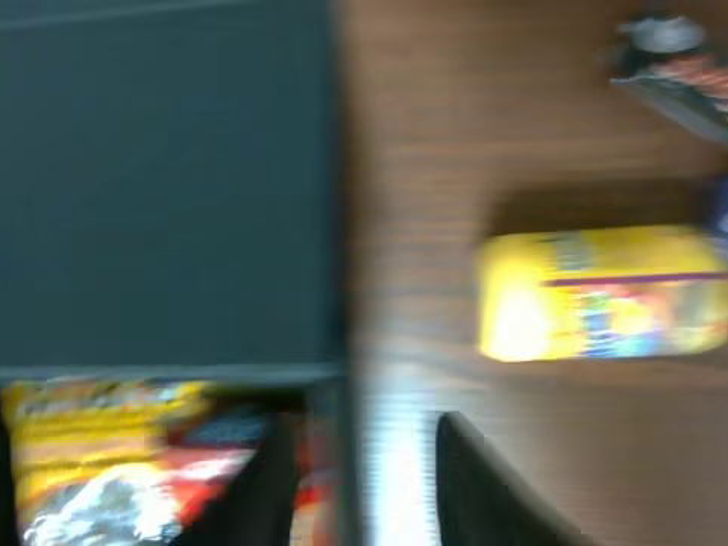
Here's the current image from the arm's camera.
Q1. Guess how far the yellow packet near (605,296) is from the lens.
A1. Roughly 197 millimeters from the viewpoint.

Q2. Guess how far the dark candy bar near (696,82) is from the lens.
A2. Roughly 214 millimeters from the viewpoint.

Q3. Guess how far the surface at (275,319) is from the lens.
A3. Roughly 191 millimeters from the viewpoint.

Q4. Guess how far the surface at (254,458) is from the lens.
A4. Roughly 75 millimeters from the viewpoint.

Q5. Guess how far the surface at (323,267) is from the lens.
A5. Roughly 197 millimeters from the viewpoint.

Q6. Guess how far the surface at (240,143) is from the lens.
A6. Roughly 221 millimeters from the viewpoint.

